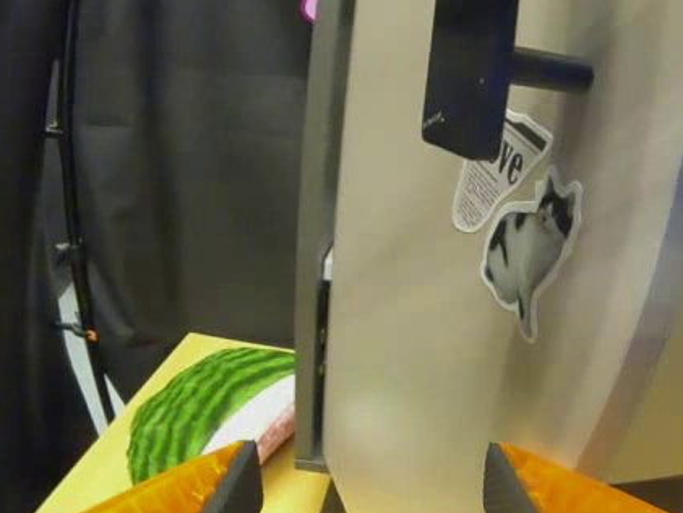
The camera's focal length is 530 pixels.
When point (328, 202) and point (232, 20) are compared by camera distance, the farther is point (232, 20).
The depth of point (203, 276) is 72.2 cm.
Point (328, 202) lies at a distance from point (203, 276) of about 46.6 cm.
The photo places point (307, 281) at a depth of 32.0 cm.
